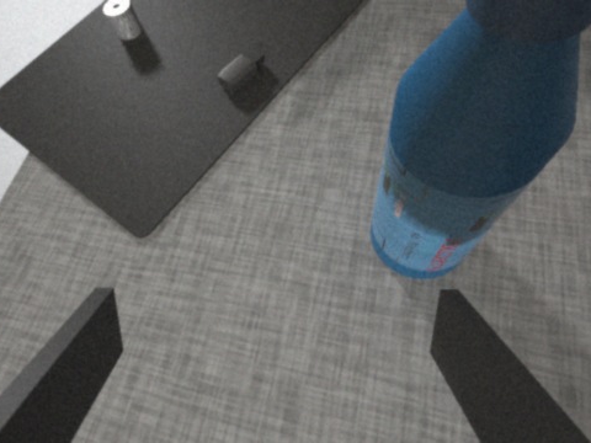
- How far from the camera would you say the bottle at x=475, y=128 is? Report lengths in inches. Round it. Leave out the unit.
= 4
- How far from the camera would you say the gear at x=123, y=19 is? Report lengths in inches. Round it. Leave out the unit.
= 12
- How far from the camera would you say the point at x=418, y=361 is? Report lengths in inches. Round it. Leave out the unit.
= 8
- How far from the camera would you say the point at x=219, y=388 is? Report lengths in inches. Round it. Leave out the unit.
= 8
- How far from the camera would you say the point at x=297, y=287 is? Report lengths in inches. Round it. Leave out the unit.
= 9
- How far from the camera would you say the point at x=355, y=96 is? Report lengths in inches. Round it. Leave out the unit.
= 11
